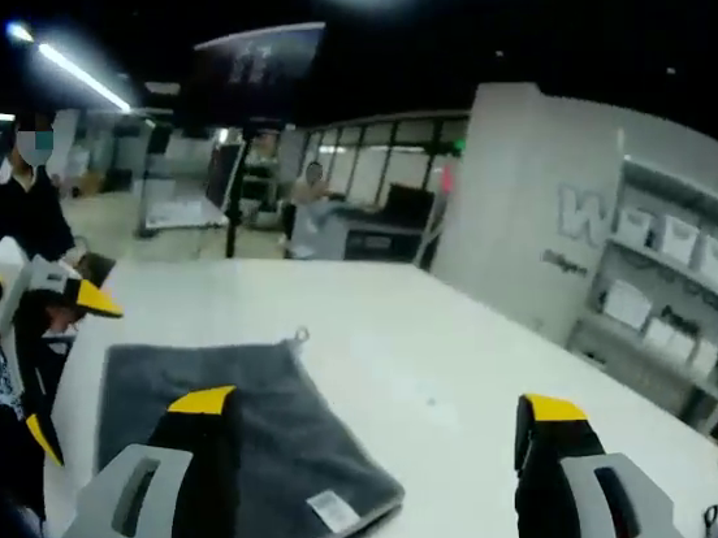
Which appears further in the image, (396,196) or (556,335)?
(396,196)

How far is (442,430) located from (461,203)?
2812 millimetres

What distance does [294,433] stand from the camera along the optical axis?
0.284 m

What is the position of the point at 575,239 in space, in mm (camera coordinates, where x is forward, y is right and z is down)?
(1894, 1918, -264)

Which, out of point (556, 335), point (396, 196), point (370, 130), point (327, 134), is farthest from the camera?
point (327, 134)

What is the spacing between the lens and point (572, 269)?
191.1 cm

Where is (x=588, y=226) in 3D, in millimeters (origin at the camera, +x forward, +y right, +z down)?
(1783, 2005, -376)

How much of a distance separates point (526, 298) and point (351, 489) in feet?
8.516

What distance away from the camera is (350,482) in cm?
23.3

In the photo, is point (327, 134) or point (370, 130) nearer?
point (370, 130)

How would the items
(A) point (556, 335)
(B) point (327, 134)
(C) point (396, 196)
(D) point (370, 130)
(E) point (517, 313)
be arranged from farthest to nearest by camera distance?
(B) point (327, 134)
(D) point (370, 130)
(C) point (396, 196)
(E) point (517, 313)
(A) point (556, 335)

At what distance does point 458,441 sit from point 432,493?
109mm

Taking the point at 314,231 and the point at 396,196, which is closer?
the point at 314,231

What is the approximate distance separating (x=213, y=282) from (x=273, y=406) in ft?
1.474

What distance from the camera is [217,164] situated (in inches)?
34.65

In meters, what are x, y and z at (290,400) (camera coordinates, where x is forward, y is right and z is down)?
(0.348, -0.097, 0.185)

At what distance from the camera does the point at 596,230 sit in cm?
172.4

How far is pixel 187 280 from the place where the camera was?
0.627m

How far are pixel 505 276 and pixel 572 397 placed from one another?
2.222 m

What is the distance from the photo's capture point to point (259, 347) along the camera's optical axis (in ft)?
1.485

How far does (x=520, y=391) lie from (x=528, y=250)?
2246 mm

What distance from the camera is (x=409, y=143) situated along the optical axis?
13.861 feet

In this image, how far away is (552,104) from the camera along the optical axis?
6.232ft
